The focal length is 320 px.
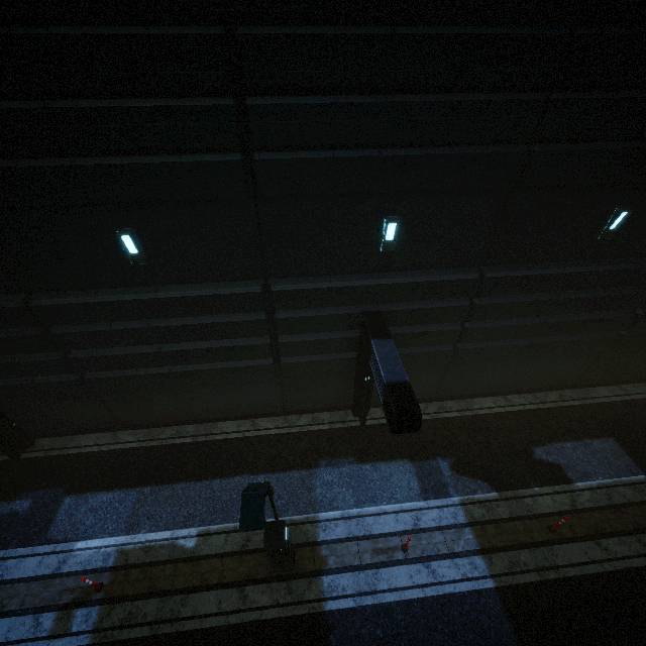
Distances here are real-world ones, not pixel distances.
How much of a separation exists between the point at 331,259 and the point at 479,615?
9637 millimetres

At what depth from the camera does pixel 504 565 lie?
28.8 ft

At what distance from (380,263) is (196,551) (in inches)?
373

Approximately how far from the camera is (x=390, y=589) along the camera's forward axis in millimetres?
8406

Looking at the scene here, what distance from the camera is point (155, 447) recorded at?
11398 millimetres

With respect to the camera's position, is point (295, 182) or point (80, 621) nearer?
point (295, 182)

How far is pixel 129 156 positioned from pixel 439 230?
23.0ft

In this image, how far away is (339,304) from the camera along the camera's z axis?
29.8 ft

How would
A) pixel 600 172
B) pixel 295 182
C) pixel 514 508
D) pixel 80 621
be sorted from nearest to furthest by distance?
1. pixel 295 182
2. pixel 600 172
3. pixel 80 621
4. pixel 514 508

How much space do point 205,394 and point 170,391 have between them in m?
1.15

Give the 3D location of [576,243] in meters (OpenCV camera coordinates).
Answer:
(6.95, -2.17, 8.84)

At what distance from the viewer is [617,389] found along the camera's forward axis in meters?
13.3

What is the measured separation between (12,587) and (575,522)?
15.7 metres

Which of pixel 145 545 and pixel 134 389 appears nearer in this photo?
pixel 145 545

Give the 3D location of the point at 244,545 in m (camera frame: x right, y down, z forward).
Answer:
(-2.22, 6.33, 9.18)

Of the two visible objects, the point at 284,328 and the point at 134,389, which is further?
the point at 134,389

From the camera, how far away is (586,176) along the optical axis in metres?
7.41

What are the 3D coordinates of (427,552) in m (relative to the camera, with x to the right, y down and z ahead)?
(2.91, 6.40, 9.01)

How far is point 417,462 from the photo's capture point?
36.0ft

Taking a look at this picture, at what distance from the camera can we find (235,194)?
6859mm

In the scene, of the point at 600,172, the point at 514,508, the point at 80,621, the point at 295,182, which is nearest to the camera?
the point at 295,182

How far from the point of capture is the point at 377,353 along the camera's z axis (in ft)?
26.2

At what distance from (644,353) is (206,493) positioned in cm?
1680
